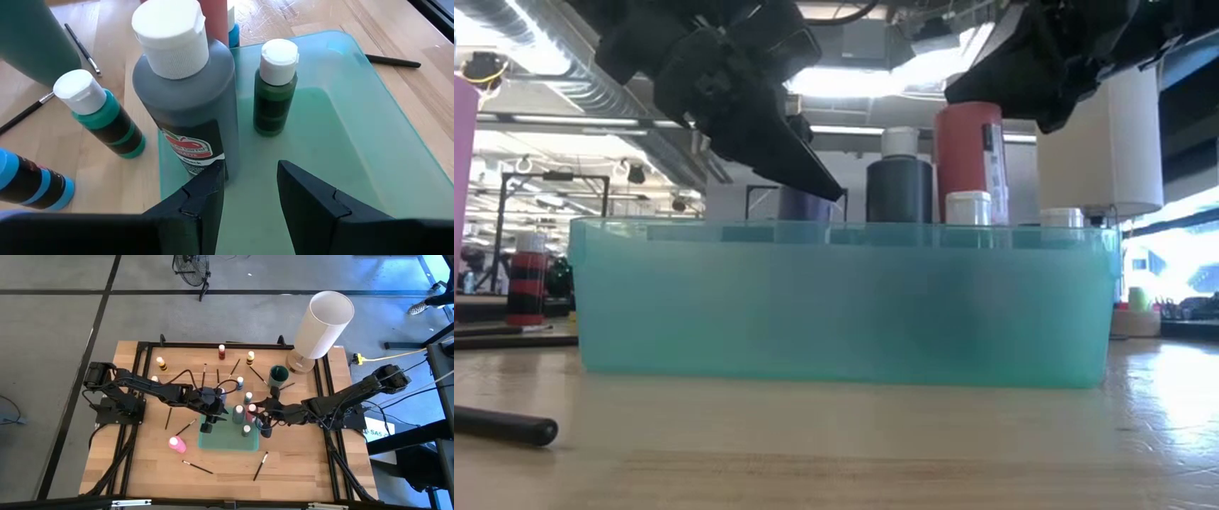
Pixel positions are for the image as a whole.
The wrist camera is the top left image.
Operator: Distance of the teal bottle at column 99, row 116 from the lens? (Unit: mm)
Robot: 176 millimeters
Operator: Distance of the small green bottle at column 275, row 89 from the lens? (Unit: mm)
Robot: 178 millimeters
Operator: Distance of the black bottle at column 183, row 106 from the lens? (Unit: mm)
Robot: 100 millimeters
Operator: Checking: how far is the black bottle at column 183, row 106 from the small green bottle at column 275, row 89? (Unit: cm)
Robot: 9.8 centimeters
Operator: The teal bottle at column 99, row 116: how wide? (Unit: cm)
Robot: 3.3 centimeters
